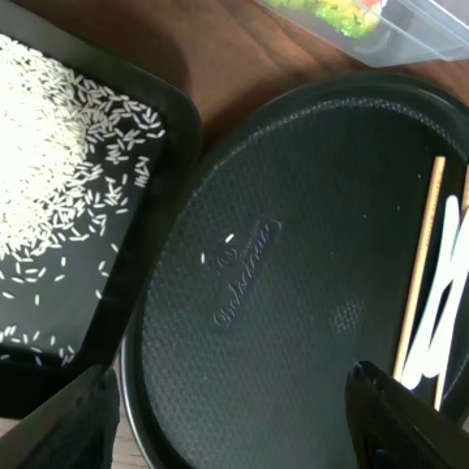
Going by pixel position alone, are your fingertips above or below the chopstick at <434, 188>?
below
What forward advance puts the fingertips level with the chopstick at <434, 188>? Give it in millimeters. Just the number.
253
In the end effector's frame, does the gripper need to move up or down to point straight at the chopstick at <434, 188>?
down
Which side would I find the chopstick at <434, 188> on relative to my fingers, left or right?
right
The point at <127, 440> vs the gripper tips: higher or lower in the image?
lower
